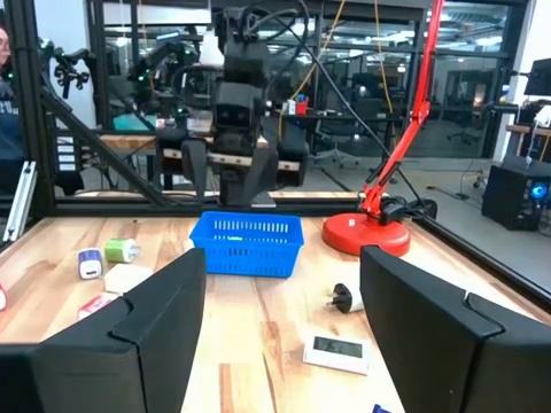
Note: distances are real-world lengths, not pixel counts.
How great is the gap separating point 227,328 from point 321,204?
44.5cm

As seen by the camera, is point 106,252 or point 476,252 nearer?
point 106,252

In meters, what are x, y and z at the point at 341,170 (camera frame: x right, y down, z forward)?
(0.785, -0.436, 4.537)

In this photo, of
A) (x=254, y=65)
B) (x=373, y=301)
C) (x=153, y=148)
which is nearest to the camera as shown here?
(x=373, y=301)

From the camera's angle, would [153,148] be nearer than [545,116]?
Yes

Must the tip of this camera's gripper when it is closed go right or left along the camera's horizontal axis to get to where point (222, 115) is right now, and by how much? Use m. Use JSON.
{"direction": "left", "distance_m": 0.067}

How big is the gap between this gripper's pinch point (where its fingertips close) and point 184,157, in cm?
35.5

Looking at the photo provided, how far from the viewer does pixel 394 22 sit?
15.169ft

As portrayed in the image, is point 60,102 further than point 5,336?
Yes

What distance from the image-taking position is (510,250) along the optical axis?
2692 millimetres

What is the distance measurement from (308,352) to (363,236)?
29.0 centimetres

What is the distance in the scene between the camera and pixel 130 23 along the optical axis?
3.365 meters

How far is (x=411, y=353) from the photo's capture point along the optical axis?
0.081 meters

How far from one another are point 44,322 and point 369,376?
339 millimetres

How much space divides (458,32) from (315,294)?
546.1 centimetres

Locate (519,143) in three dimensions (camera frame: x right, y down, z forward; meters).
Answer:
(2.237, -0.576, 3.524)

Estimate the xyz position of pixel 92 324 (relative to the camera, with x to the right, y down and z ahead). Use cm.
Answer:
(-3.1, 2.0, 6.2)

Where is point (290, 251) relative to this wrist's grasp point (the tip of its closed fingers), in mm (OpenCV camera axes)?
(15, 42, 387)

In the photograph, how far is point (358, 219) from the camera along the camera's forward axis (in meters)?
0.686

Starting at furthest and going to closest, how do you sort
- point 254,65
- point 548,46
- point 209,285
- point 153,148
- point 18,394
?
1. point 548,46
2. point 153,148
3. point 209,285
4. point 254,65
5. point 18,394

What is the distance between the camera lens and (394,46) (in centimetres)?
468.2

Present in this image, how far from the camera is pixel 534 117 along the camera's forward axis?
3269mm

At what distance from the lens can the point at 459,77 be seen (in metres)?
4.907

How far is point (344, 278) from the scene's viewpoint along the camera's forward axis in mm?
531

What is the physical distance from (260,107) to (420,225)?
1.531ft

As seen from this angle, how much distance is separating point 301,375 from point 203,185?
225mm

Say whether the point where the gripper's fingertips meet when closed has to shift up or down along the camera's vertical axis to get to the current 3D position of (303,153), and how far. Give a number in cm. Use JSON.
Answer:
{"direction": "up", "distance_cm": 8.1}
